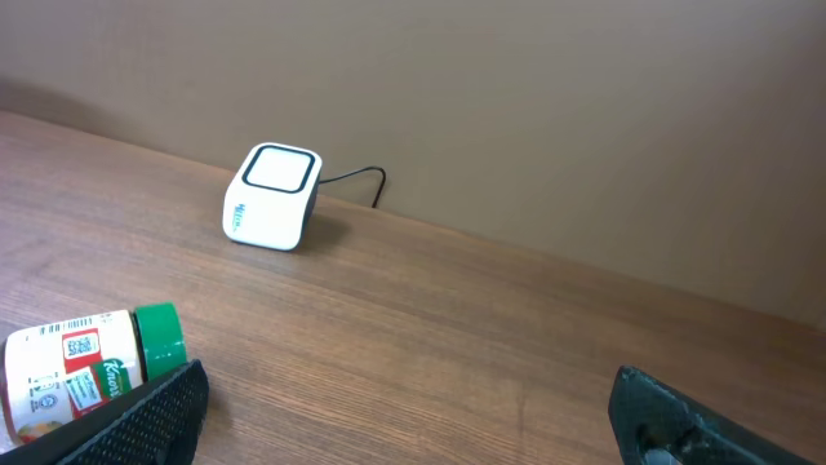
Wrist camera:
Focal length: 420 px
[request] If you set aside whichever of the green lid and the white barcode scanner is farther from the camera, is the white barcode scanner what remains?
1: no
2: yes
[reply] 1
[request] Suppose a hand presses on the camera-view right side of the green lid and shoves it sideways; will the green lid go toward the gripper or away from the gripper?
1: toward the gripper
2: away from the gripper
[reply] 2
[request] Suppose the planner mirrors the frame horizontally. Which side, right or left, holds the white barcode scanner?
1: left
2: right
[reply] 2
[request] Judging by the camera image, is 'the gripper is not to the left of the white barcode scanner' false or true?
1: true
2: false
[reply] 1
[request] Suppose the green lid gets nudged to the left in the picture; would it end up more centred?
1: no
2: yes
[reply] 1
